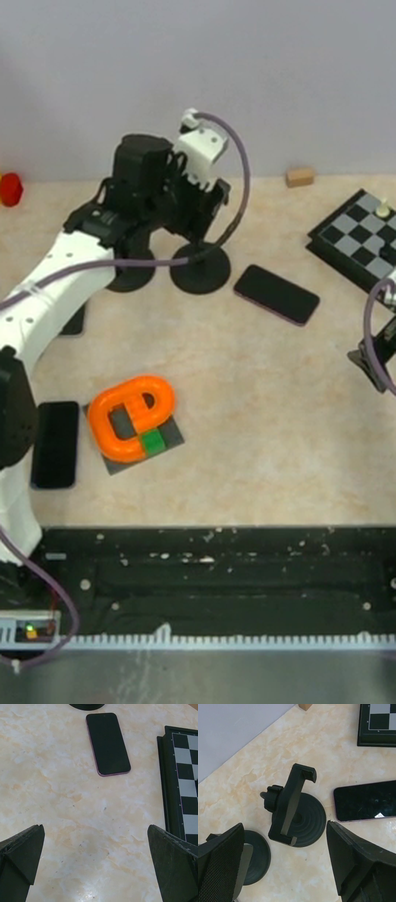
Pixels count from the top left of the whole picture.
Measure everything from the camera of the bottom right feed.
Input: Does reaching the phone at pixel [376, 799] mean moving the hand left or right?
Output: right
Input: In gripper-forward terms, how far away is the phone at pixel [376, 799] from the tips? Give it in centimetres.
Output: approximately 14.5 cm
